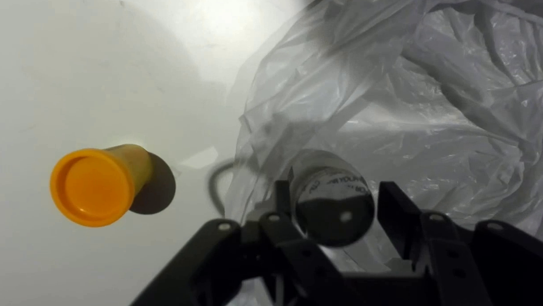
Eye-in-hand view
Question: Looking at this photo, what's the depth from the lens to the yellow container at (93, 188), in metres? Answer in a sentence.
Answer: The distance from the camera to the yellow container at (93, 188) comes out to 0.210 metres.

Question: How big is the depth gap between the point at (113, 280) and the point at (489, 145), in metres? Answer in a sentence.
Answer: The depth of the point at (113, 280) exceeds that of the point at (489, 145) by 0.053 metres.

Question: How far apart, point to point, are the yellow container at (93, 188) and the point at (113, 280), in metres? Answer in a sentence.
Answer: The real-world distance between the yellow container at (93, 188) and the point at (113, 280) is approximately 0.119 metres.

